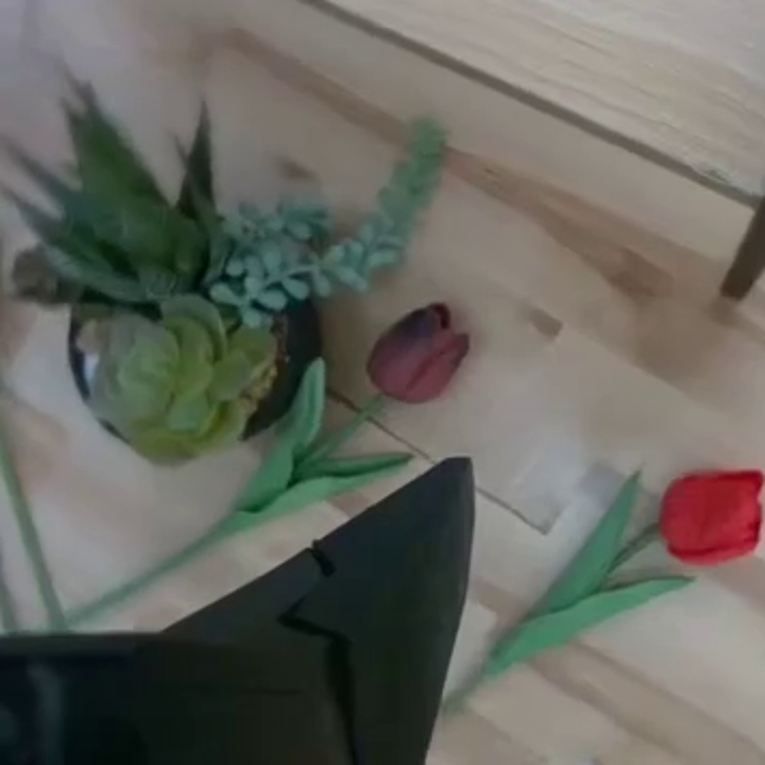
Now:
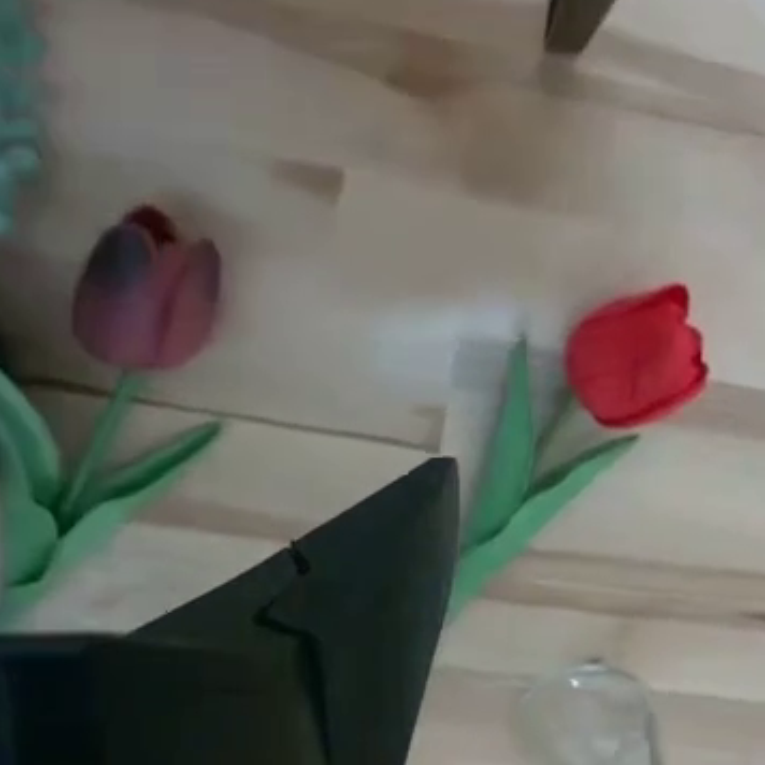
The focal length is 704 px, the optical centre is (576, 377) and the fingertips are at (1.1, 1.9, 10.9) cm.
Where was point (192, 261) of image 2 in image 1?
[454, 343]
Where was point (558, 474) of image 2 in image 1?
[624, 585]
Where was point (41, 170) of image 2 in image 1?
[394, 266]
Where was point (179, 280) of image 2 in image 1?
[441, 352]
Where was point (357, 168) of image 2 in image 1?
[571, 325]
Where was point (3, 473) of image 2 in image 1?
[285, 429]
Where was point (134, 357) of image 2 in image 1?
[394, 388]
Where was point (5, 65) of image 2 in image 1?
[405, 206]
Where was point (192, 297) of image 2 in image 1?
[443, 365]
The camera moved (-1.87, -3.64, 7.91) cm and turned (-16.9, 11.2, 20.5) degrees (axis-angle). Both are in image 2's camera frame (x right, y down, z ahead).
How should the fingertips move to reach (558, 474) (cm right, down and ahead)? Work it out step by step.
In image 1: (624, 585)
Lens distortion: small
With the camera's turn undone = (624, 585) rotated by (16.9, -11.2, -20.5) degrees = (520, 371)
Parallax in y = 371 − 474 = -103 px
Pixels from centre = 371 − 377 = -6 px
Depth = (focal length × move down − pixels from centre × move ahead) / parallax = (704 × (-3.64) − (-6) × 7.91) / (-103) = (-2562.56 − (-47.46)) / (-103) = -2515.1 / (-103) = 24.4 cm
Right of the camera = (x − centre x) × depth / focal length = (558 − 576) × 24.4 / 704 = -0.6 cm
Down from the camera = (y − centre y) × depth / focal length = (474 − 377) × 24.4 / 704 = 3.4 cm
Offset = (right, down, depth) − fingertips = (-0.6, 3.4, 24.4) − (1.1, 1.9, 10.9) = (-1.7, 1.5, 13.5) cm
Would closing now pinch that exact spot? no
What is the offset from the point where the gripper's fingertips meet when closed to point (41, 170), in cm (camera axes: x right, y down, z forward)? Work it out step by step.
In image 1: (394, 266)
Lens distortion: small
With the camera's turn undone = (394, 266) rotated by (16.9, -11.2, -20.5) degrees = (142, 135)
Parallax in x = 142 − 41 = 101 px
Pixels from centre = 142 − 576 = -434 px
Depth = (focal length × move right − pixels from centre × move ahead) / parallax = (704 × (-1.87) − (-434) × 7.91) / 101 = (-1316.48 − (-3432.94)) / 101 = 2116.46 / 101 = 21.0 cm
Right of the camera ≈ -16.2 cm
Down from the camera ≈ -6.2 cm
Offset = (right, down, depth) − fingertips = (-16.2, -6.2, 21.0) − (1.1, 1.9, 10.9) = (-17.3, -8.1, 10.1) cm
Would closing now pinch that exact spot? no
